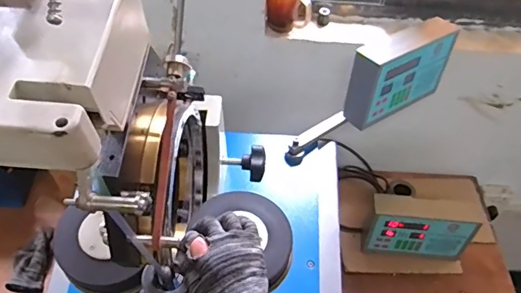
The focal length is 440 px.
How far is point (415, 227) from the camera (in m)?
0.962
